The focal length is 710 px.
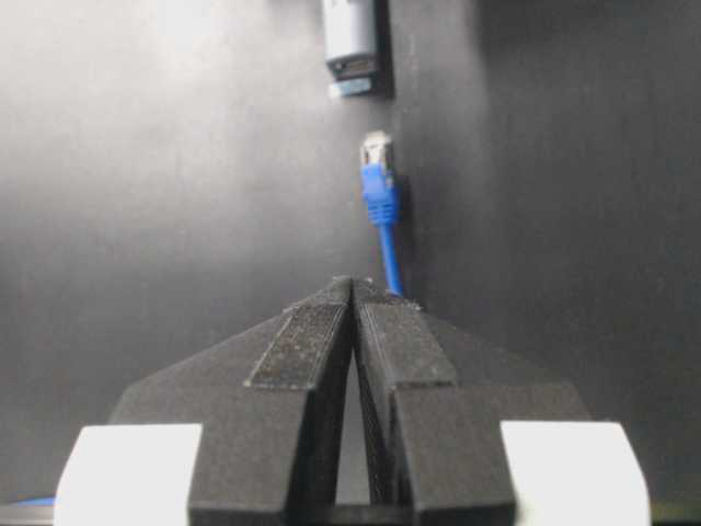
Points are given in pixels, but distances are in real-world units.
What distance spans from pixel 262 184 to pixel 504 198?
0.336ft

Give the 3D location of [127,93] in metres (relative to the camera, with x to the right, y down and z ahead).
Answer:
(-0.101, -0.083, 0.329)

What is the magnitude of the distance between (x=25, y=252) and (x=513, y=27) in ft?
0.774

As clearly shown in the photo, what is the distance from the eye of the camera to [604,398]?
265 millimetres

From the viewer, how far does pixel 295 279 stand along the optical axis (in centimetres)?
29.6

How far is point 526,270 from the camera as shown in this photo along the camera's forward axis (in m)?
0.280

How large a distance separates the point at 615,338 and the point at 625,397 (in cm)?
2.2

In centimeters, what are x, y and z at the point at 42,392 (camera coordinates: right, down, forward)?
(-13.0, 5.1, 30.5)

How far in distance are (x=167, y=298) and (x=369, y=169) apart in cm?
10.3

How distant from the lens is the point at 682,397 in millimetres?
260

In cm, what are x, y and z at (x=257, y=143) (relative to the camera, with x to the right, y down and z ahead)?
(-3.9, -5.7, 31.2)

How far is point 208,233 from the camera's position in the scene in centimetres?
30.7

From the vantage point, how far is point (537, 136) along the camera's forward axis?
11.44 inches

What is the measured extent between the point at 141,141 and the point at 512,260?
172 millimetres

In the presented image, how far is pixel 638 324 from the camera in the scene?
26.9 centimetres

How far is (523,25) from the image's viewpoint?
30.1 cm

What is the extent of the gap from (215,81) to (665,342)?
0.218 metres

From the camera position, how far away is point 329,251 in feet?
0.972
